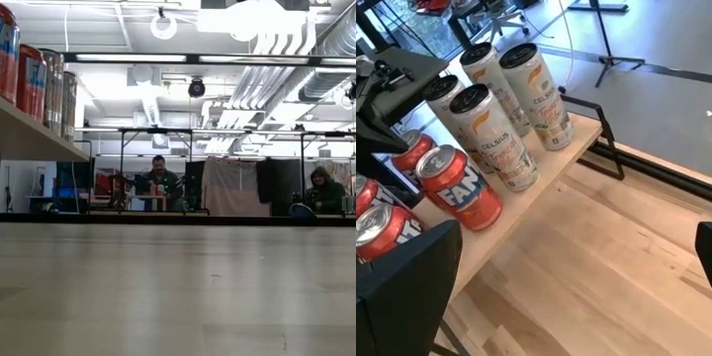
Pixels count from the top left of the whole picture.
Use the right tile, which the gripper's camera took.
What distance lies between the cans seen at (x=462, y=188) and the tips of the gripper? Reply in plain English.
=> The distance separating the cans seen at (x=462, y=188) from the fingertips is 12.1in.
